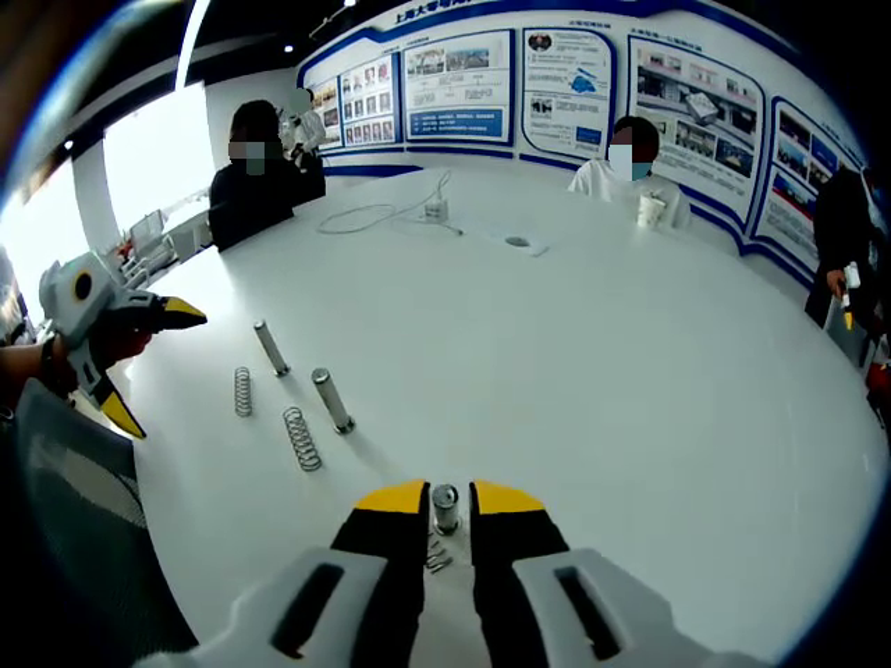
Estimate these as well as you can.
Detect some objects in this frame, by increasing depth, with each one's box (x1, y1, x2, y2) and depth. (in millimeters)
metal spring: [283, 406, 322, 472], 178 mm
metal spring: [234, 366, 252, 418], 215 mm
white power adapter: [425, 198, 448, 224], 489 mm
white paper cup: [638, 195, 667, 228], 550 mm

